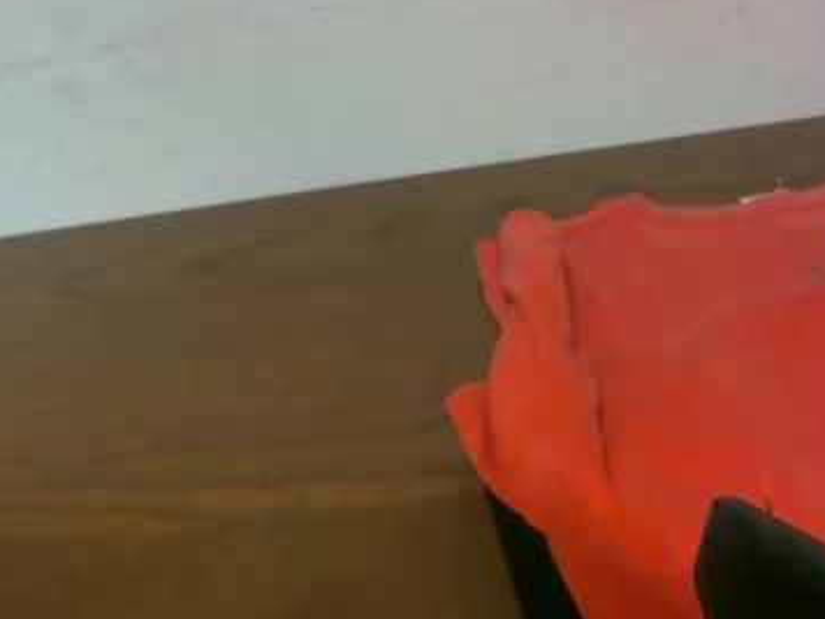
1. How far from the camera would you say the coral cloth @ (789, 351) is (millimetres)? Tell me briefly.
About 334mm.
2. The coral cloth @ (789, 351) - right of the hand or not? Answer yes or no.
yes
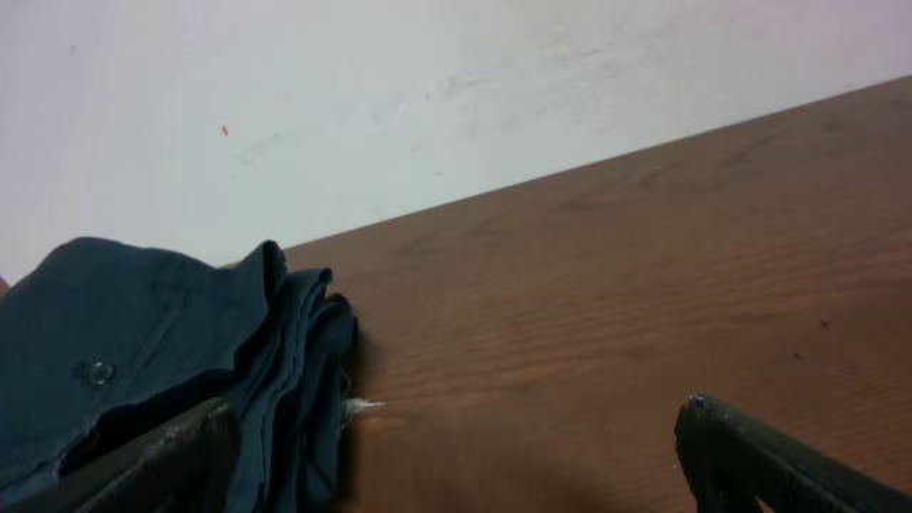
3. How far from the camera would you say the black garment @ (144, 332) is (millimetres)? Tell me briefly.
About 313mm.
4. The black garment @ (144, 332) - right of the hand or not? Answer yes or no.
no
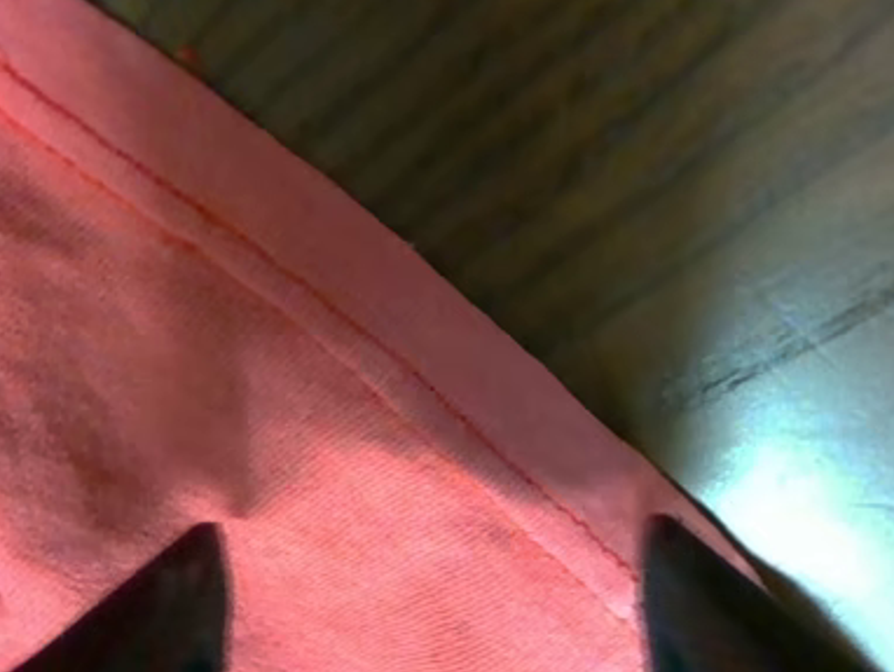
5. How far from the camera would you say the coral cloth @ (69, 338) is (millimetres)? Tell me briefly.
About 97mm.
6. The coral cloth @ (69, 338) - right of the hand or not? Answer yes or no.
no
